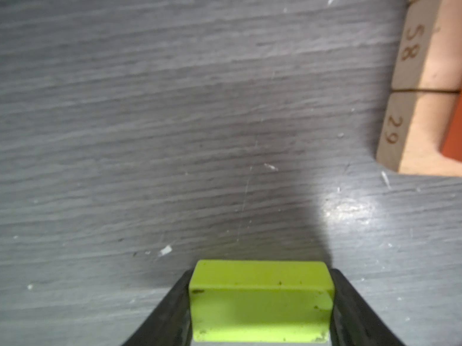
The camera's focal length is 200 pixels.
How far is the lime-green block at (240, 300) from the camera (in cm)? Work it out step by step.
Actual size ≈ 5.9 cm
Edges: (190, 300), (332, 302)
Size in pixels = √((332 - 190)² + (302 - 300)²) = 142 px
Distance = focal length · actual size / size in pixels = 200 · 5.9 / 142 = 8.3 cm
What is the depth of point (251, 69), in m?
0.070
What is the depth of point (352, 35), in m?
0.068
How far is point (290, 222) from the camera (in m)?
0.089
